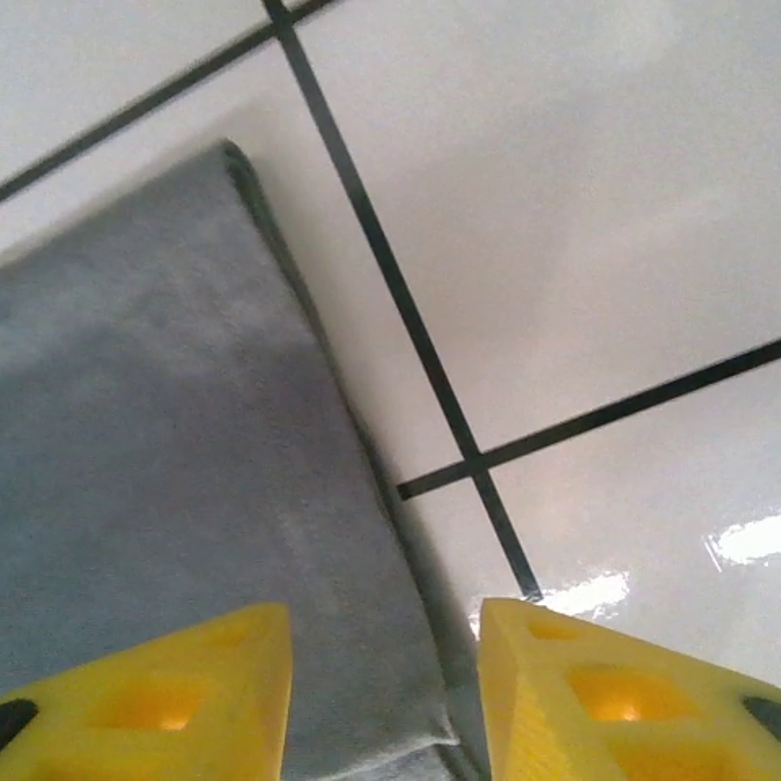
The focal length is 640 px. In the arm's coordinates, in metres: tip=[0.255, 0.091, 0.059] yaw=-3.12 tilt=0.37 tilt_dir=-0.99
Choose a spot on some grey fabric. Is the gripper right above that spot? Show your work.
Grey fabric: at (108, 454)
Spot straight below the gripper: (429, 516)
Error right in the picture ≈ -0.078 m
Error up in the picture ≈ 0.013 m
Picture right, in the arm's axes = (cos(yaw), sin(yaw)) = (cos(-3.12), sin(-3.12)) = (-1.000, -0.022)
Picture up, in the arm's axes = (-sin(yaw), cos(yaw)) = (0.022, -1.000)
Move = error right · picture right + error up · picture up = -0.078 · (-1.000, -0.022) + 0.013 · (0.022, -1.000) = (0.078, -0.011) m
Target = tip + move = (0.255, 0.091) + (0.078, -0.011) = (0.333, 0.080) m
Length of the move = √(0.078² + (-0.011)²) = 0.079 m
Lined up (within 0.02 m)? 0.079 ≥ 0.02, so no
